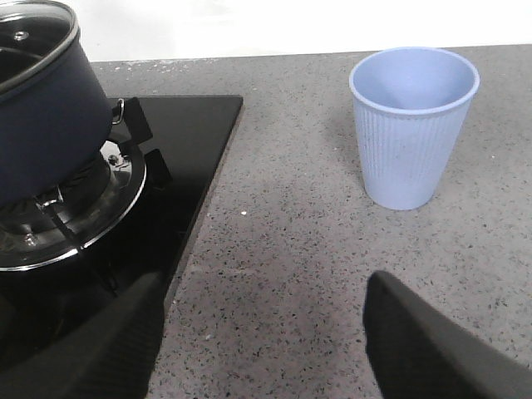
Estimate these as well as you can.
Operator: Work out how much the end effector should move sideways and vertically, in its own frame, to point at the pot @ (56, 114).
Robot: 146 mm to the left / 20 mm up
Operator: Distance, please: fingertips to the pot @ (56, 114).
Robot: 241 mm
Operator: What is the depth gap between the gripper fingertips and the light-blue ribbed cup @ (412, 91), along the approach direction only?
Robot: 201 mm
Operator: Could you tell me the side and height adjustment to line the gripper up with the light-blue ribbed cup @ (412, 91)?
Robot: 106 mm to the right / 34 mm up
